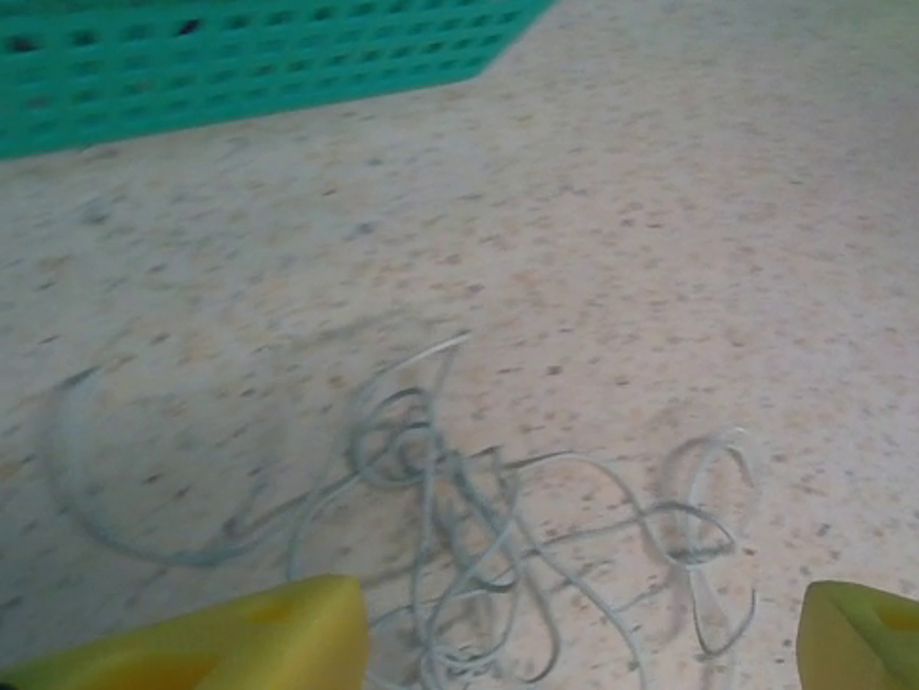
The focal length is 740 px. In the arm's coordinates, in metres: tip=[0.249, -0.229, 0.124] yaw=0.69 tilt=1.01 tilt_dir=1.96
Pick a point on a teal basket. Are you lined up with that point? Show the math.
Teal basket: at (127, 16)
Going straight down, the gripper lands at: (393, 664)
Gap right in the picture ≈ -0.084 m
Gap up in the picture ≈ 0.118 m
Picture right, in the arm's axes = (cos(yaw), sin(yaw)) = (cos(0.69), sin(0.69)) = (0.771, 0.637)
Picture up, in the arm's axes = (-sin(yaw), cos(yaw)) = (-0.637, 0.771)
Move = gap right × picture right + gap up × picture up = -0.084 × (0.771, 0.637) + 0.118 × (-0.637, 0.771) = (-0.140, 0.037) m
Goal = tip + move = (0.249, -0.229) + (-0.140, 0.037) = (0.109, -0.192) m
Length of the move = √((-0.140)² + 0.037²) = 0.145 m
Lined up (within 0.02 m)? 0.145 ≥ 0.02, so no
